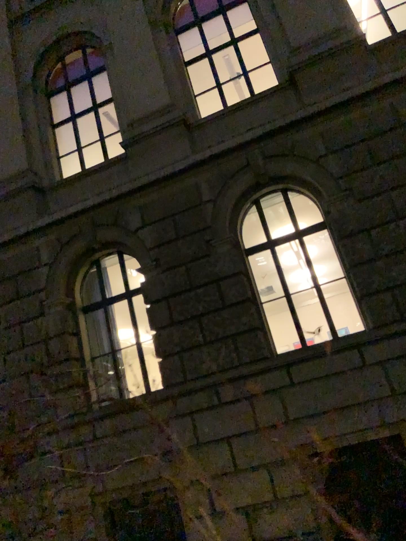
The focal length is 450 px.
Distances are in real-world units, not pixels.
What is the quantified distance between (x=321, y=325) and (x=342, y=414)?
1.89 ft

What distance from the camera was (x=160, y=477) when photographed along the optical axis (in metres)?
1.44

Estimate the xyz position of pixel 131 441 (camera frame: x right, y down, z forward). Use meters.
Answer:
(-0.22, 0.56, 1.43)

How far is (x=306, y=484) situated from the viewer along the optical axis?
3.17 feet

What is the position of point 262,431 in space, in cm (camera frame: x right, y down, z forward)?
(15, 42, 116)

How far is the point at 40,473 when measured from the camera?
4.56 ft

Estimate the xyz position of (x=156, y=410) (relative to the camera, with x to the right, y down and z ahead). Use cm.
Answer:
(-13, 43, 133)

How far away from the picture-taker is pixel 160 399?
133 centimetres

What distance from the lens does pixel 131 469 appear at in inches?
58.2

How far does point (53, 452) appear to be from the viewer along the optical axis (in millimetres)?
1403

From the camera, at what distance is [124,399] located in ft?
4.44

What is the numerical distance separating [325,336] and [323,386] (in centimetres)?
34

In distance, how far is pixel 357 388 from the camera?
4.17 ft

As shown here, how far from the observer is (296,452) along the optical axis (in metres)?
0.97
